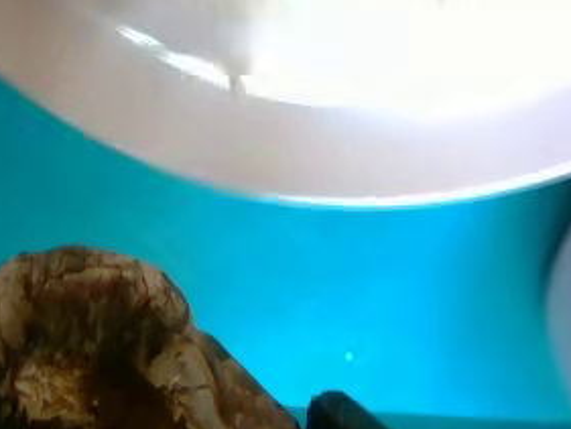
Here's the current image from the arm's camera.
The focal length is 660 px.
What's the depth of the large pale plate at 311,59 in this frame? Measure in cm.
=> Looks like 12.9 cm.
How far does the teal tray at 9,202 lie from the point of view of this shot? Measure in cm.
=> Somewhere near 13.7 cm.
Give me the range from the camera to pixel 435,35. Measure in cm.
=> Approximately 13.1 cm.
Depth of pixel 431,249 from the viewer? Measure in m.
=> About 0.163 m.
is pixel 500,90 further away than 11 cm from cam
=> yes
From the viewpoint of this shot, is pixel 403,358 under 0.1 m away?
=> no
